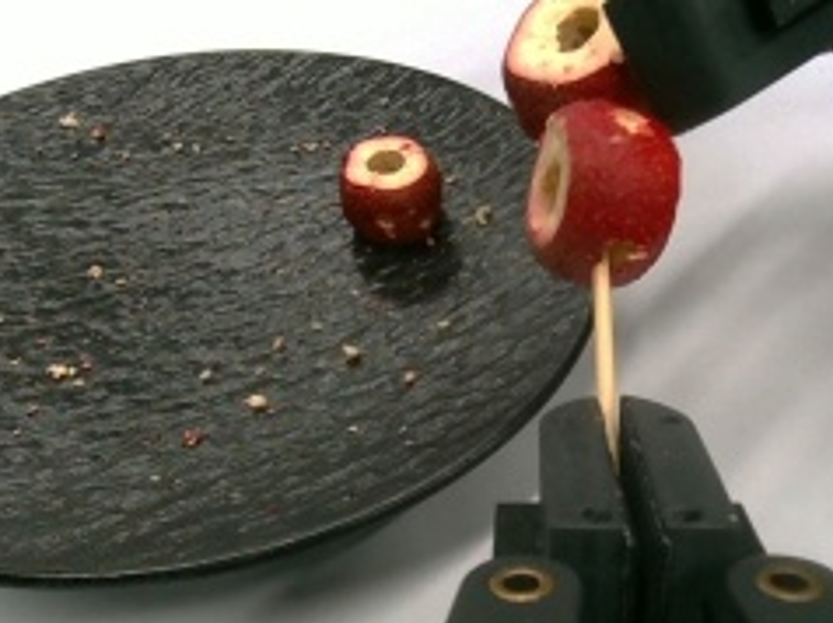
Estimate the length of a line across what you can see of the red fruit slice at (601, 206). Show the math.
Real size ≈ 2.6 cm
Endpoints: (582, 283), (625, 110)
Size in the image = √((625 - 582)² + (283 - 110)²) = 178 px
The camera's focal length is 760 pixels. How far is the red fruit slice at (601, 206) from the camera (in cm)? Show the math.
Distance from the camera = focal length × real size / size in the image = 760 × 2.6 / 178 = 11.1 cm
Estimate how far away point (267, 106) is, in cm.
25.8
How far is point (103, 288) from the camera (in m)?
0.203
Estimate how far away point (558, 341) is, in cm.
18.1
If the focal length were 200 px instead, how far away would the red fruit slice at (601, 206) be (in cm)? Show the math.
Distance from the camera = focal length × real size / size in the image = 200 × 2.6 / 178 = 2.9 cm
